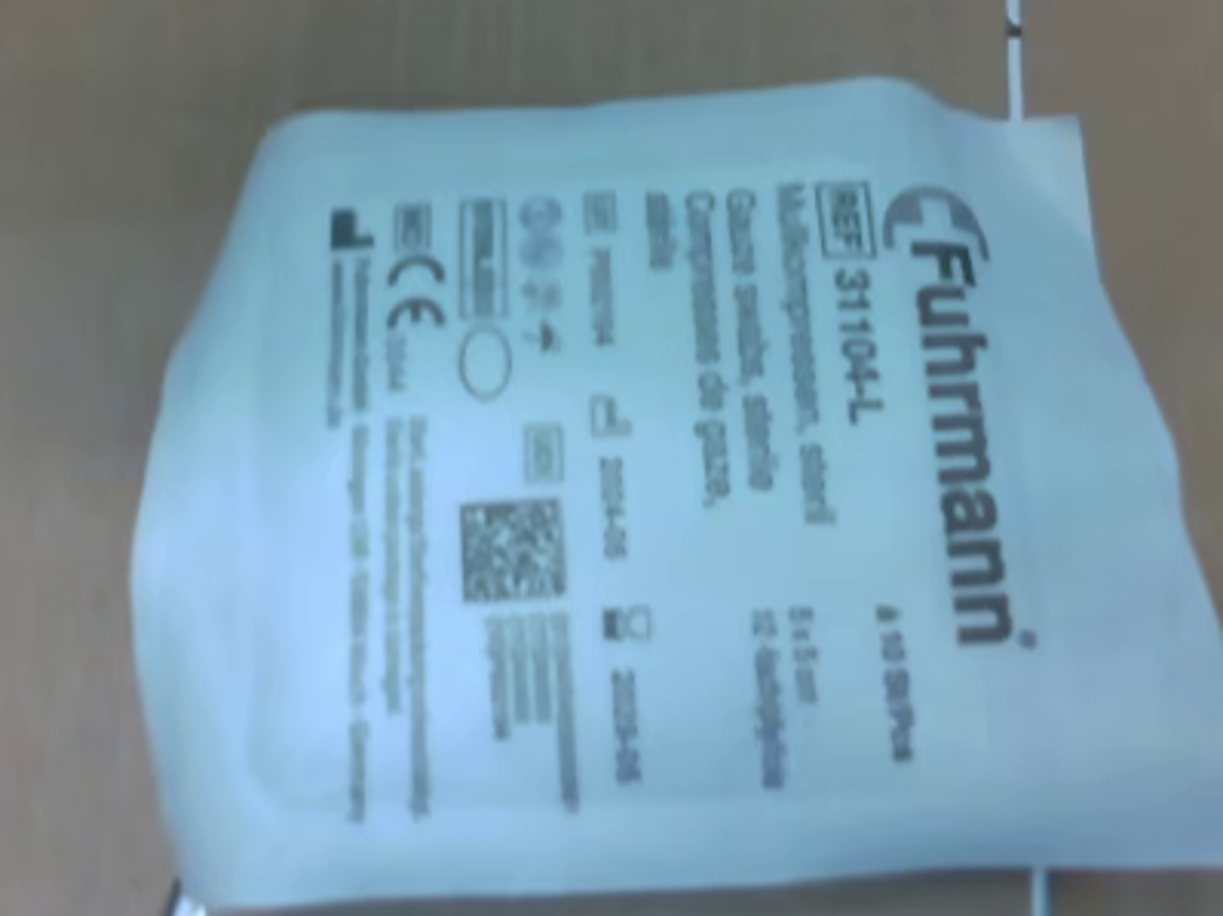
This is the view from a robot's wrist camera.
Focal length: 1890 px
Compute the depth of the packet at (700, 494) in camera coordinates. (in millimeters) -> Close to 156 millimeters.
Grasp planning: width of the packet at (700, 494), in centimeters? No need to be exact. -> Something like 9 centimeters.
